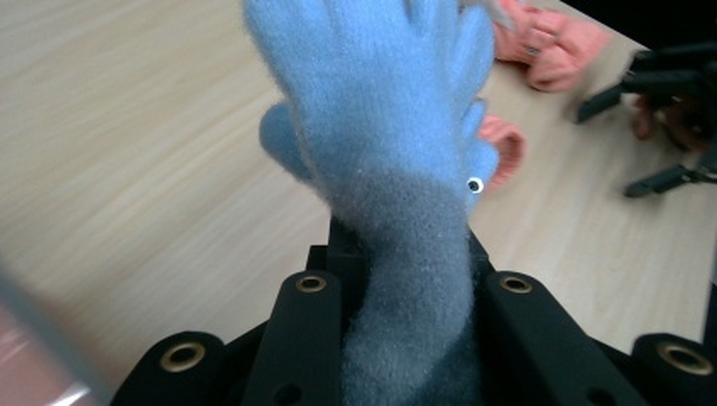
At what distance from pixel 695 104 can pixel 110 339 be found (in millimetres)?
469

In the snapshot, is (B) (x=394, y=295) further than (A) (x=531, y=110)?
No

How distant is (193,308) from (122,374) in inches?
1.79

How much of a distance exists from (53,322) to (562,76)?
41.6cm

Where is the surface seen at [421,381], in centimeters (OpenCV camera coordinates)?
(1.2, 3.4, 7.0)

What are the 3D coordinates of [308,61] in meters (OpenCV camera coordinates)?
(-0.011, -0.031, 0.081)

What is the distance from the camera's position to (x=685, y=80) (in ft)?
0.940

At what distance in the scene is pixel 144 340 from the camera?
0.200 m

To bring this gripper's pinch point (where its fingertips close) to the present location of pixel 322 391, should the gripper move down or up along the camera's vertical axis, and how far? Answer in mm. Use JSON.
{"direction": "down", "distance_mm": 17}

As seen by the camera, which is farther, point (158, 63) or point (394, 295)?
point (158, 63)

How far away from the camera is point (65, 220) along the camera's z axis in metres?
0.223

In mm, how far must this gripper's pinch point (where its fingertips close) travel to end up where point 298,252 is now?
135

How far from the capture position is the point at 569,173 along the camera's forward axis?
1.022 feet

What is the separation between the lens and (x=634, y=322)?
0.253 metres

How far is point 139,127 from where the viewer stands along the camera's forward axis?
0.263 metres

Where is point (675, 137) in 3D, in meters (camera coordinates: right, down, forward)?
(0.296, -0.061, 0.340)

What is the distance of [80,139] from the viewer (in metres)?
0.251

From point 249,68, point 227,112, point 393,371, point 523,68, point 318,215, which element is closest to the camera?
point 393,371

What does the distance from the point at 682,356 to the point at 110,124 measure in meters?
0.315

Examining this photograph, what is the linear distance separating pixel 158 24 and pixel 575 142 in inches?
15.11

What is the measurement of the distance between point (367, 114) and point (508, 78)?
332mm

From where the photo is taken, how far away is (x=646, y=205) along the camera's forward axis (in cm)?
30.8

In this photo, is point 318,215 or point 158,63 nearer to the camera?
point 318,215

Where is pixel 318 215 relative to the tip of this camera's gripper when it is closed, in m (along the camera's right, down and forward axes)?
(-0.037, 0.001, 0.139)

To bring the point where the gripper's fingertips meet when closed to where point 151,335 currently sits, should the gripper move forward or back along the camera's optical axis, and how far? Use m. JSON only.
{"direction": "forward", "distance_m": 0.088}

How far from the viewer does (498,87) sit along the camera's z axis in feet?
1.153

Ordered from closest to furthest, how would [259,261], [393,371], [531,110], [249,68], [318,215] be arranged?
1. [393,371]
2. [259,261]
3. [318,215]
4. [249,68]
5. [531,110]
